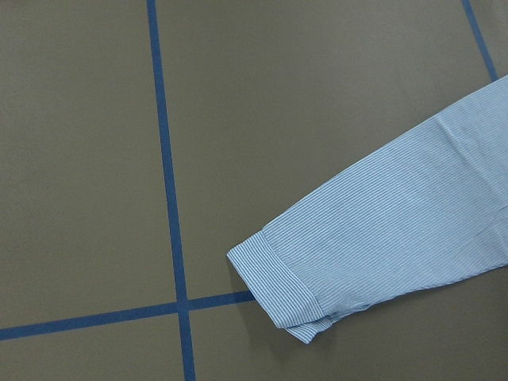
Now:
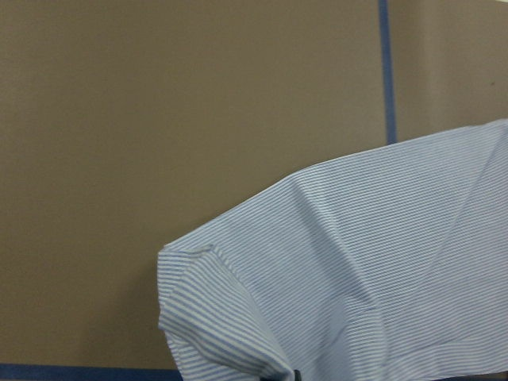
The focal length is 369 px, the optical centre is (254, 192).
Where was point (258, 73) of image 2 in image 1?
[391, 46]
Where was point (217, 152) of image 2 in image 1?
[384, 110]
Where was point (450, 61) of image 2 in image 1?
out of view
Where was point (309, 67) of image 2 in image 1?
[424, 34]
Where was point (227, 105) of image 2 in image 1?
[378, 75]
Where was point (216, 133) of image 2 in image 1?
[378, 97]
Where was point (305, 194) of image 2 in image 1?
[454, 127]
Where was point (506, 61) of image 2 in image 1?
out of view
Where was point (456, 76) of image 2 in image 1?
out of view
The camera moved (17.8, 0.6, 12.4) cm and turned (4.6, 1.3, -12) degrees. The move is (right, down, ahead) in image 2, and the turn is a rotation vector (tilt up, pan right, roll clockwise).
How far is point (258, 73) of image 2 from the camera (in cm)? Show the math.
Same point in image 1: (391, 46)
Lens distortion: small
Corrected for the turn = (391, 46) rotated by (-4.6, -1.3, 12) degrees = (402, 110)
Shift in x = 402 − 258 = 144 px
Pixels from centre = 402 − 254 = 148 px
Depth = (focal length × move right − pixels from centre × move ahead) ÷ shift = (369 × 17.8 − 148 × 12.4) ÷ 144 = (6568.2 − 1835.2) ÷ 144 = 4733 ÷ 144 = 32.9 cm
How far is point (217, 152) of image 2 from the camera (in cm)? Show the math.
Same point in image 1: (384, 110)
Lens distortion: small
Corrected for the turn = (384, 110) rotated by (-4.6, -1.3, 12) degrees = (384, 168)
Shift in x = 384 − 217 = 167 px
Pixels from centre = 384 − 254 = 130 px
Depth = (focal length × move right − pixels from centre × move ahead) ÷ shift = (369 × 17.8 − 130 × 12.4) ÷ 167 = (6568.2 − 1612) ÷ 167 = 4956.2 ÷ 167 = 29.7 cm
